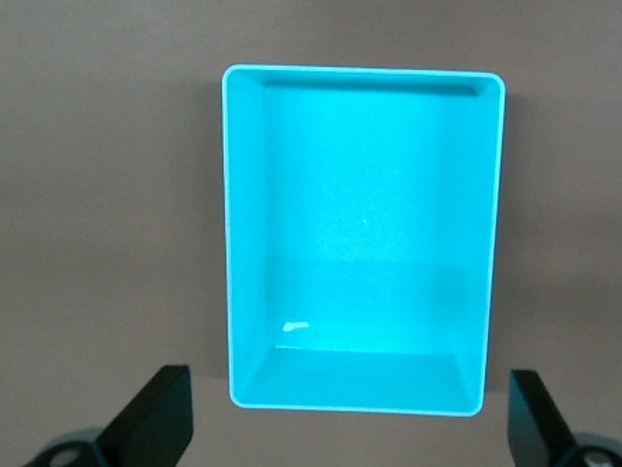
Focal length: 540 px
1. Find how much the turquoise bin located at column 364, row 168 is above or below the end effector axis, per the wrist camera. Report lengths in mm.
29 up
2. Say the depth of the turquoise bin. Report lengths in mm. Number only.
570
